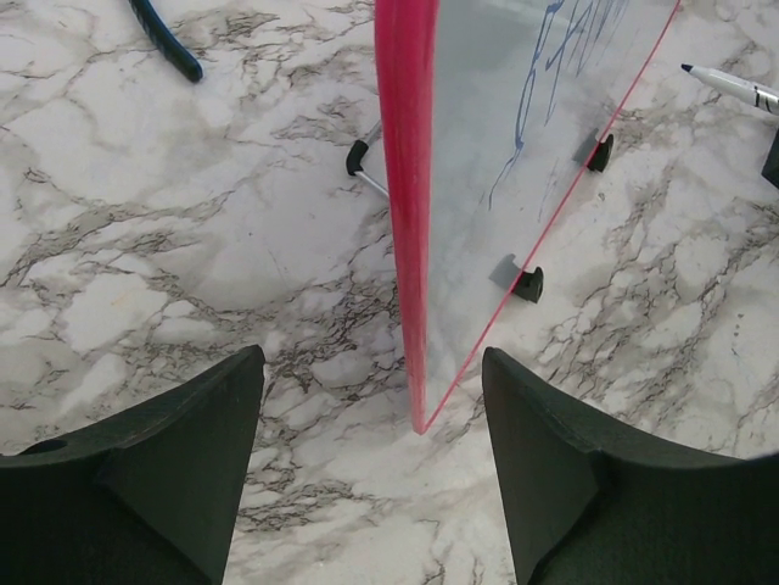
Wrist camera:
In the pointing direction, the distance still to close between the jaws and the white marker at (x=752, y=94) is 0.157 m.
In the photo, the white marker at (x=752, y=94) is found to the right of the gripper.
